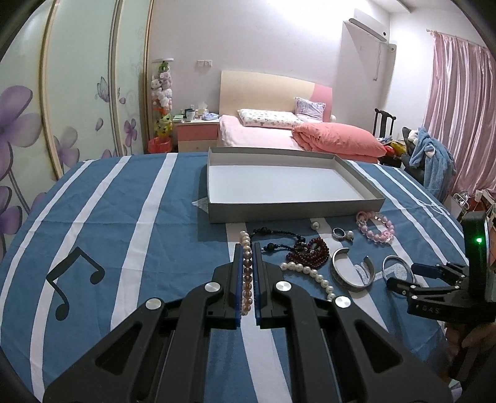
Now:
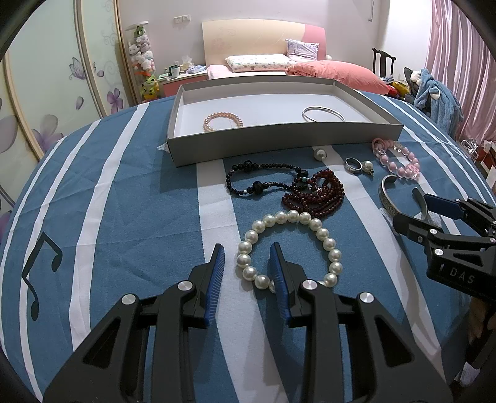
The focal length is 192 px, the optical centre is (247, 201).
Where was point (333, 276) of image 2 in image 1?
hidden
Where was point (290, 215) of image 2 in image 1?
[290, 265]
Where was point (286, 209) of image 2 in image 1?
[288, 261]
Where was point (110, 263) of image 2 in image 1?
[158, 287]
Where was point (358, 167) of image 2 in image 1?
[342, 235]
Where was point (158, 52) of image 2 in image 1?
[177, 92]
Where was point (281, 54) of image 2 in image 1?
[289, 112]
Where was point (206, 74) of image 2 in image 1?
[218, 124]
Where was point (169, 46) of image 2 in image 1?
[188, 89]
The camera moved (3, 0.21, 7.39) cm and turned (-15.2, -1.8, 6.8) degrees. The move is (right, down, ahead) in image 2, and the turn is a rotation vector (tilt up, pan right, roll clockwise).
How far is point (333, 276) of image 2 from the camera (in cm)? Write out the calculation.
Match in image 1: hidden, so can't triangulate
Depth ≈ 10.8 cm
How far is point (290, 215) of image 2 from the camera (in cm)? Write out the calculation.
Match in image 1: (290, 265)
Lens distortion: small
With the camera's turn undone = (290, 265) rotated by (15.2, 1.8, -6.8) degrees = (298, 207)
Parallax in x = 298 - 290 = 8 px, too small to triangulate
Depth ≈ 14.1 cm
